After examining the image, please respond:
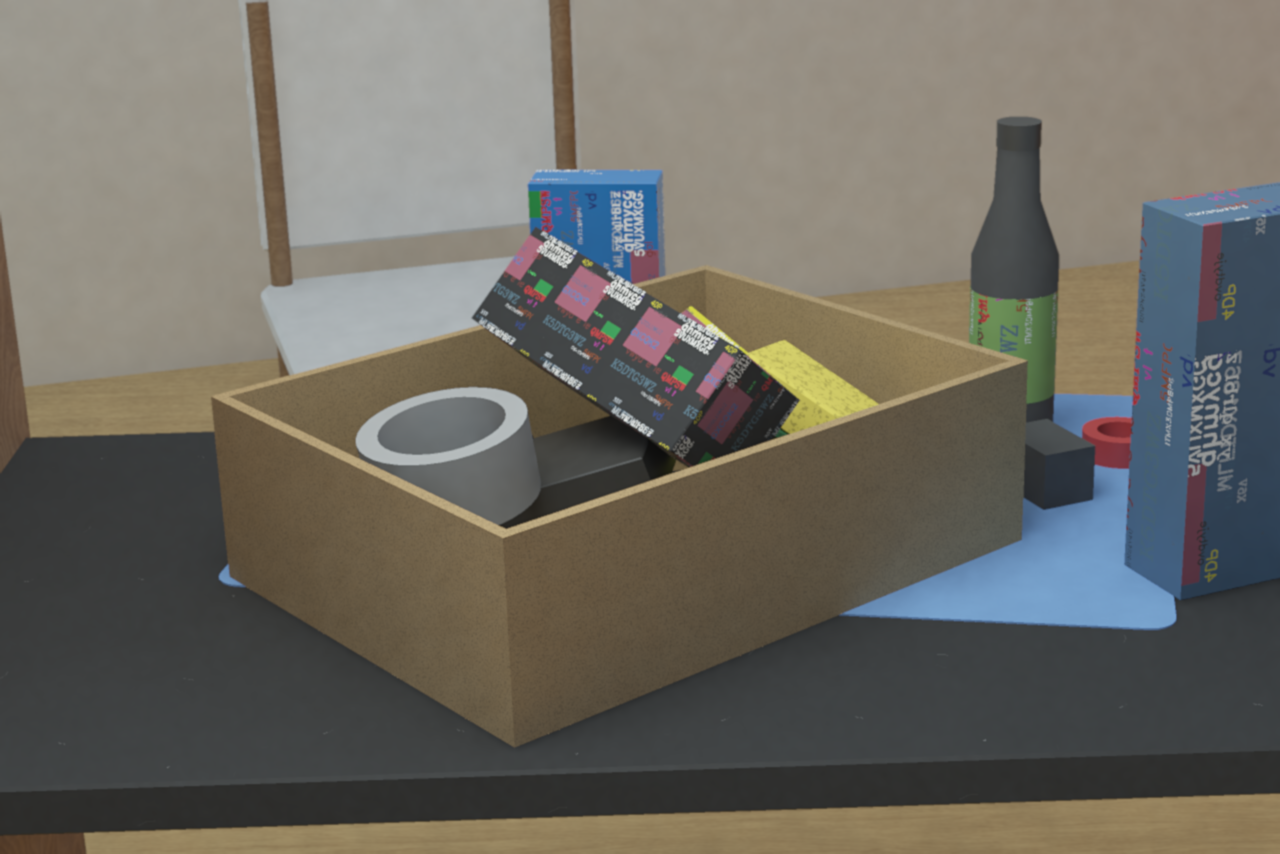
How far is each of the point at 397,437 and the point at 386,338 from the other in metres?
1.296

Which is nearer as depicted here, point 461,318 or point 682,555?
point 682,555

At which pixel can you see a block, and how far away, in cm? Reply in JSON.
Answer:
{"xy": [1057, 466], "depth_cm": 143.0}

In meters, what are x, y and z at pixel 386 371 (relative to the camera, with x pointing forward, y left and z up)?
(1.404, 0.162, 0.035)

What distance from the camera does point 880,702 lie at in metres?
1.194

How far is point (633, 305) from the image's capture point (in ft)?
4.306

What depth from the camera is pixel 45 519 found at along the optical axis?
1477mm

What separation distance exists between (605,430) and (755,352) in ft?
0.358

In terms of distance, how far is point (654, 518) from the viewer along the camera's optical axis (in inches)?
46.46

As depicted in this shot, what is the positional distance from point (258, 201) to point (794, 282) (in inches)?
65.15

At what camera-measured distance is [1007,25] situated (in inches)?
164.54

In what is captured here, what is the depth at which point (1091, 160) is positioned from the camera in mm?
4323

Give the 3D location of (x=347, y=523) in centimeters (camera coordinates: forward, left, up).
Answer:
(123.9, 16.5, -5.4)

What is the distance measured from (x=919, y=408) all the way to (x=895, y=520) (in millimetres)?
69

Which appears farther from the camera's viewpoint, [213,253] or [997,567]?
[213,253]

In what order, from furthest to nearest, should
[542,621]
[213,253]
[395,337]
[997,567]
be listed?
[213,253] → [395,337] → [997,567] → [542,621]

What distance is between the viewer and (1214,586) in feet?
4.290

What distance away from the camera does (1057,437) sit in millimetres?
1453
